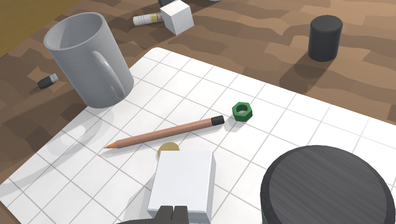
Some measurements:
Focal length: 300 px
1. how far between the pen at (167, 132) and the mug at (85, 57)
Use mm. Format: JSON
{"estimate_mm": 120}
2. What's the depth to the nut at (240, 108)? Use mm. Format: JSON
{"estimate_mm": 335}
3. At what distance from the camera does the plug at (47, 81) appear? Use mm. Format: JSON
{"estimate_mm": 435}
4. Note to self: check how much farther the mug at (85, 57) is from the camera than the block at (185, 183). Use mm. Format: JSON
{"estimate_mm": 65}
5. How far from the camera would you say the coin at (168, 147) is? Use mm. Format: JSON
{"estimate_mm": 322}
6. Find the depth of the pen at (167, 132). Use mm. Format: JSON
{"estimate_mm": 328}
